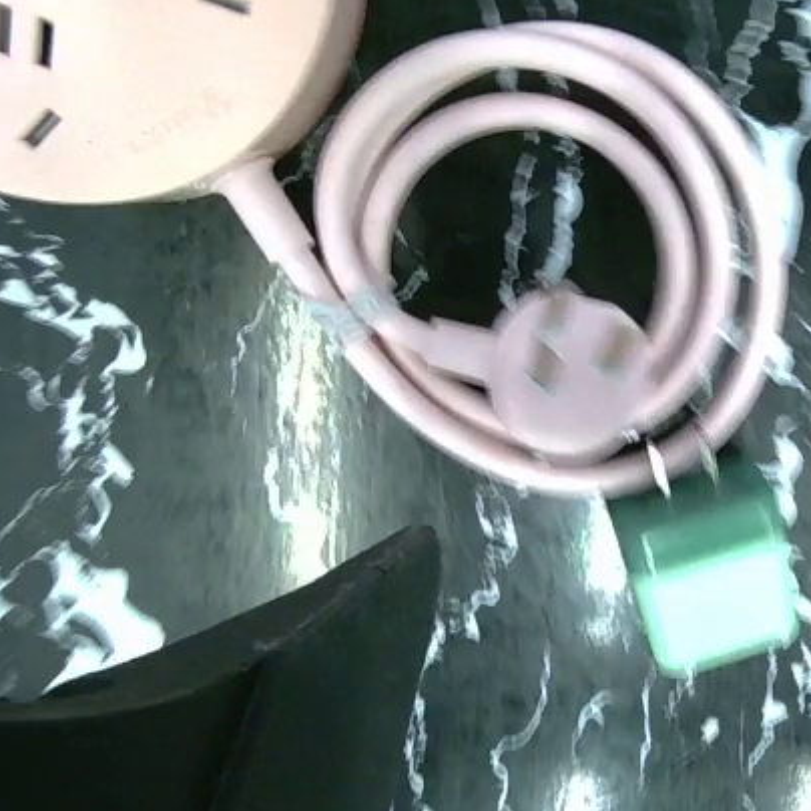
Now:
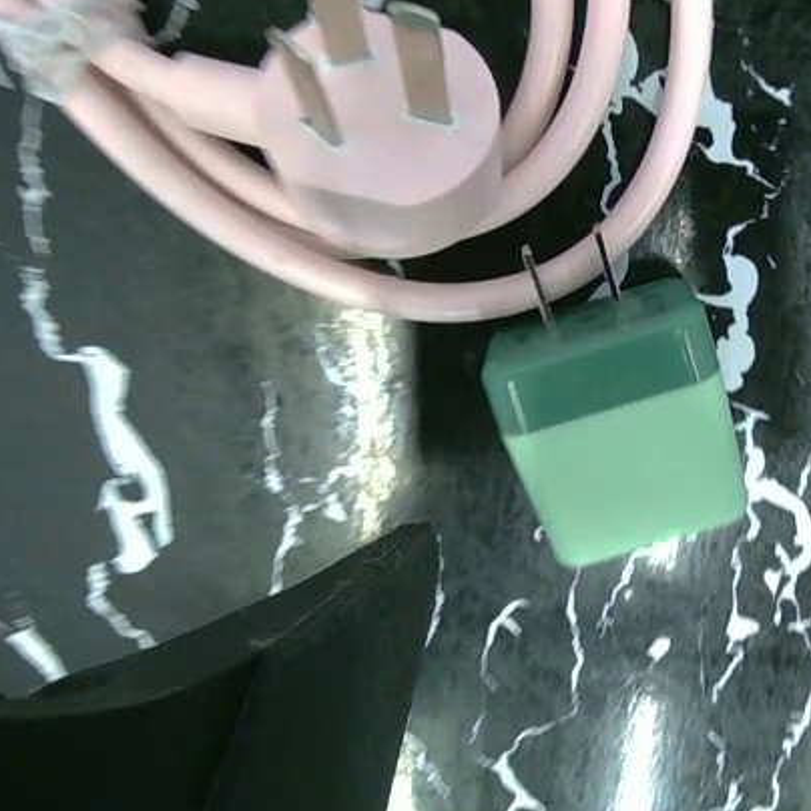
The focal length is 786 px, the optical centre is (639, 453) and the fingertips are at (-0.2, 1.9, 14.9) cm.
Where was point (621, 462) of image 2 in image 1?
[715, 594]
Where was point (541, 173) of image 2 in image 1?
[670, 398]
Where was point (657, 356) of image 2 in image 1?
[744, 520]
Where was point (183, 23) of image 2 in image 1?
[416, 288]
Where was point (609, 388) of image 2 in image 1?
[713, 544]
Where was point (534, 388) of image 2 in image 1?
[663, 545]
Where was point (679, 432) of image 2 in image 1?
[756, 573]
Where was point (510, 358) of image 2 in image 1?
[640, 519]
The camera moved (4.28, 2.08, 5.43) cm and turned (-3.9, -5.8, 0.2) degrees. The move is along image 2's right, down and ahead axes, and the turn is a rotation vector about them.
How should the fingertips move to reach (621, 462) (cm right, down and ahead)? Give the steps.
Match in image 1: (715, 594)
Lens distortion: small
With the camera's turn undone = (715, 594) rotated by (3.9, 5.8, -0.2) degrees = (796, 541)
Disparity in x = 796 - 621 = 175 px
Pixels from centre = 796 - 639 = 157 px
Depth = (focal length * move right - pixels from centre * move ahead) / disparity = (786 * 4.28 - 157 * 5.43) / 175 = (3364.08 - 852.51) / 175 = 2511.57 / 175 = 14.4 cm
Right of the camera = (x - centre x) * depth / focal length = (621 - 639) * 14.4 / 786 = -0.3 cm
Down from the camera = (y - centre y) * depth / focal length = (462 - 453) * 14.4 / 786 = 0.2 cm
Offset = (right, down, depth) - fingertips = (-0.3, 0.2, 14.4) - (-0.2, 1.9, 14.9) = (-0.1, -1.7, -0.5) cm
If I closed now, would that point be between the fingertips? maybe
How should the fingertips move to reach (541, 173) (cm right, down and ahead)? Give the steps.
Match in image 1: (670, 398)
Lens distortion: small
With the camera's turn undone = (670, 398) rotated by (3.9, 5.8, -0.2) degrees = (751, 343)
Disparity in x = 751 - 541 = 210 px
Pixels from centre = 751 - 639 = 112 px
Depth = (focal length * move right - pixels from centre * move ahead) / disparity = (786 * 4.28 - 112 * 5.43) / 210 = (3364.08 - 608.16) / 210 = 2755.92 / 210 = 13.1 cm
Right of the camera = (x - centre x) * depth / focal length = (541 - 639) * 13.1 / 786 = -1.6 cm
Down from the camera = (y - centre y) * depth / focal length = (173 - 453) * 13.1 / 786 = -4.7 cm
Offset = (right, down, depth) - fingertips = (-1.6, -4.7, 13.1) - (-0.2, 1.9, 14.9) = (-1.4, -6.6, -1.8) cm
If I closed now, would that point be between the fingertips? no
